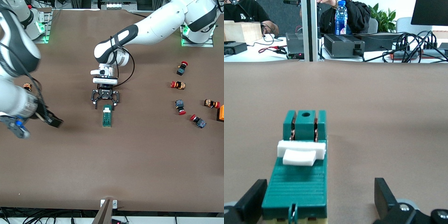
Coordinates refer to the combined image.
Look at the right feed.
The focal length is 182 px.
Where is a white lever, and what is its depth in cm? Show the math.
Location: (301, 153)
Edge pixels: (277, 151), (324, 155)
Size in the image = sqrt((324 - 277)^2 + (155 - 151)^2) = 47 px
Real size: about 3.7 cm
Depth = focal length * real size / size in the image = 182 * 3.7 / 47 = 14.3 cm
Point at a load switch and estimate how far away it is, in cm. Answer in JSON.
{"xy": [299, 182], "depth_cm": 13.0}
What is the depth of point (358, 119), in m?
0.266
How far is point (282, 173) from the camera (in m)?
0.137
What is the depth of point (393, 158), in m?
0.195
